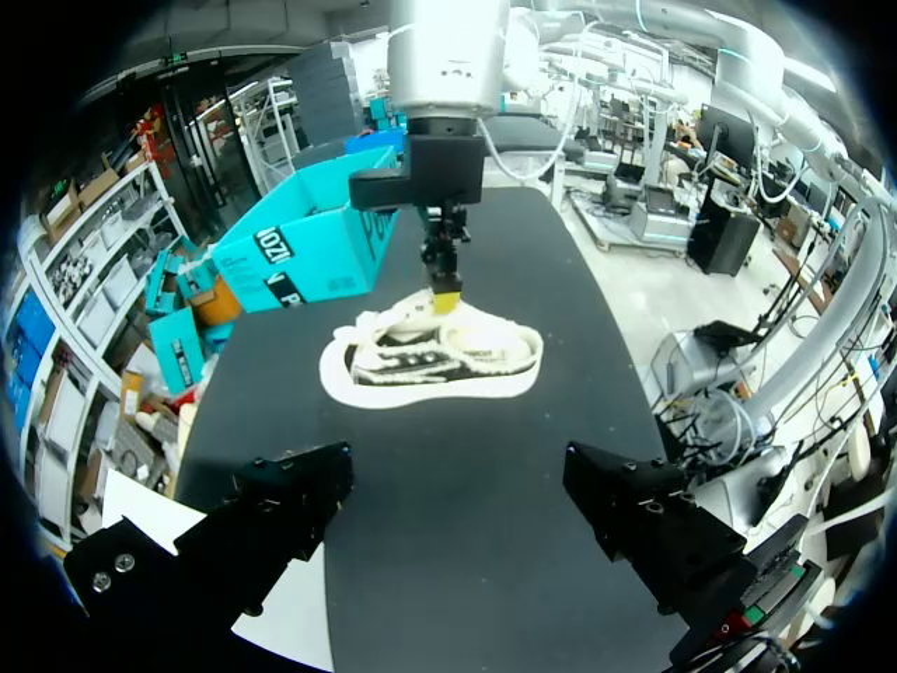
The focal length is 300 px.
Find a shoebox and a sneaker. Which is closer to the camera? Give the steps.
Shoebox: pixel (300, 248), depth ≈ 38.9 cm
Sneaker: pixel (407, 354), depth ≈ 32.7 cm
Comparison: 32.7 < 38.9
Closer: sneaker
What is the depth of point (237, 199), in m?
2.342
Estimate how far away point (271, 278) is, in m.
0.425
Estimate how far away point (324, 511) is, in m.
0.074
